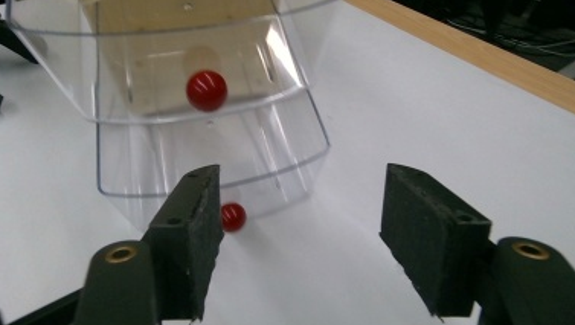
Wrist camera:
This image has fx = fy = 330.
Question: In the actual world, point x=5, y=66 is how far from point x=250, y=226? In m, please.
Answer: ~0.314 m.

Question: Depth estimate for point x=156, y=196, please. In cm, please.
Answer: ~22.2 cm.

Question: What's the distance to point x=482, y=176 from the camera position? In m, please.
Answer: ~0.250 m.

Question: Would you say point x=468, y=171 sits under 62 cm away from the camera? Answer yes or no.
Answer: Yes.

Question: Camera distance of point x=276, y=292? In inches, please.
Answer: ~7.4 in.

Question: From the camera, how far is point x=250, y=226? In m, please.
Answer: ~0.213 m.

